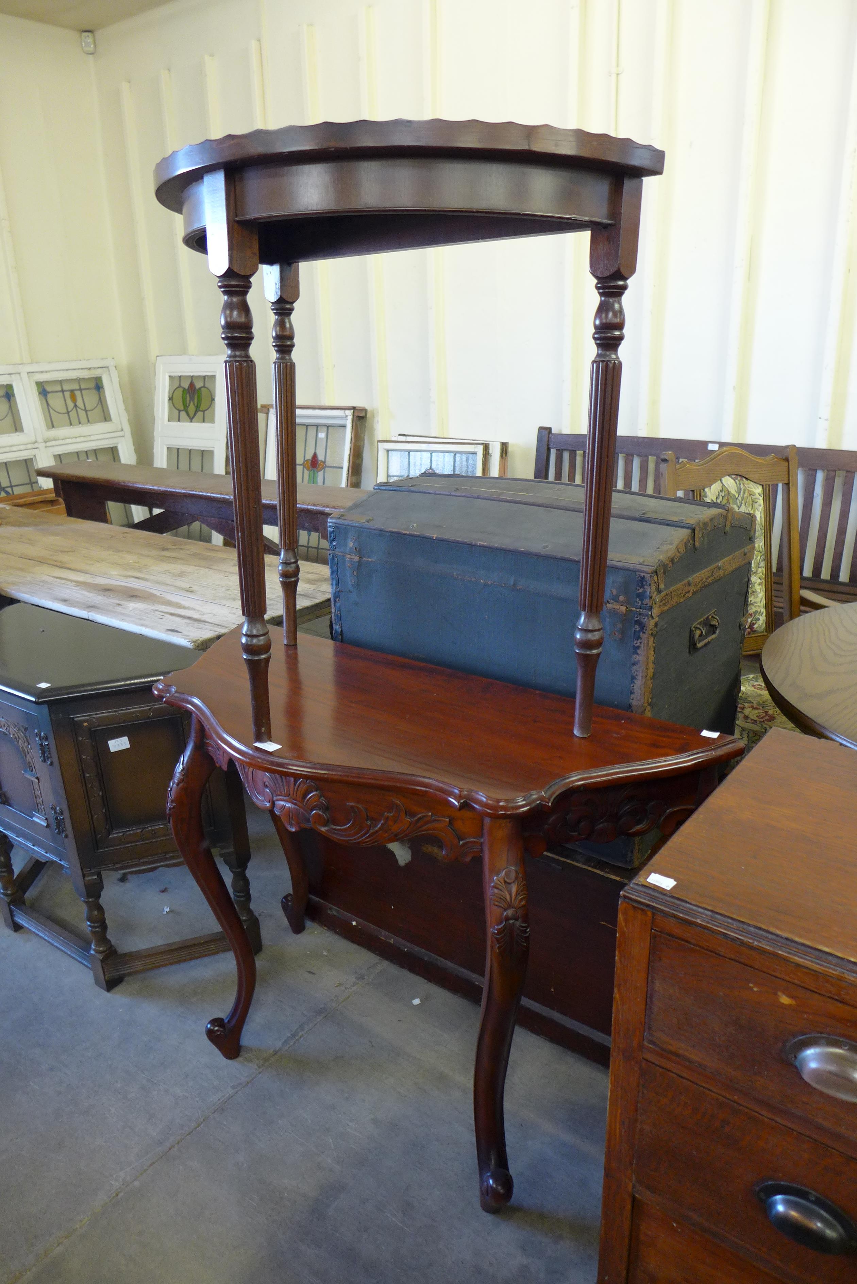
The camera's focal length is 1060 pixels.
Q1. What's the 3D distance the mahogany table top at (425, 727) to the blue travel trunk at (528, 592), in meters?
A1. 0.29

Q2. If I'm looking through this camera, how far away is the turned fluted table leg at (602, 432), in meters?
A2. 1.41

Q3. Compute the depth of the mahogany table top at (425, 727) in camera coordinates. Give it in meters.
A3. 1.61

